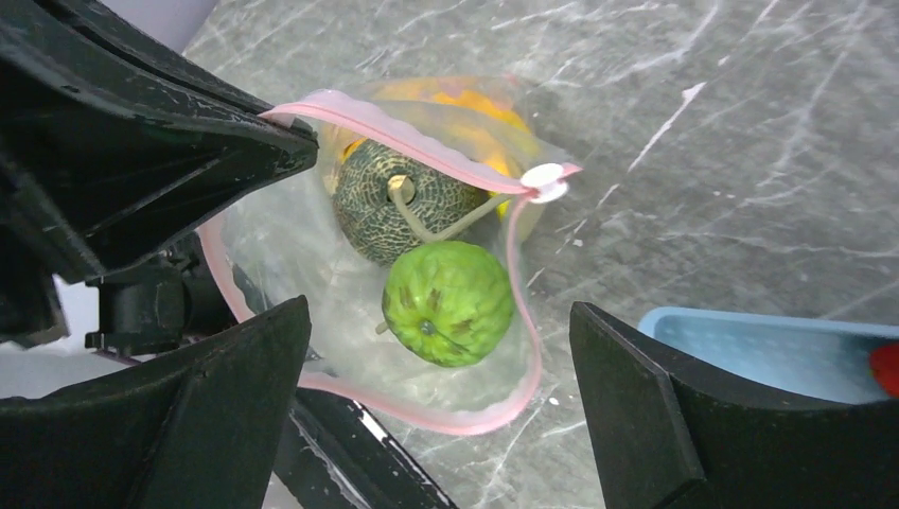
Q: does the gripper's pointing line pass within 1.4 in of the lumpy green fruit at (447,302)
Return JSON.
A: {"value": false}
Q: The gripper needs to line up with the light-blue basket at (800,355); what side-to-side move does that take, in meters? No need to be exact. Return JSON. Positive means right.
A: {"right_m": 0.28}
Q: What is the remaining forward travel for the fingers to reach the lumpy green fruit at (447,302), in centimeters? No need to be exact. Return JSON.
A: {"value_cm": 5}
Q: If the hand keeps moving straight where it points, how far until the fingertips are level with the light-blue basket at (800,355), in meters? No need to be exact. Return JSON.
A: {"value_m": 0.09}
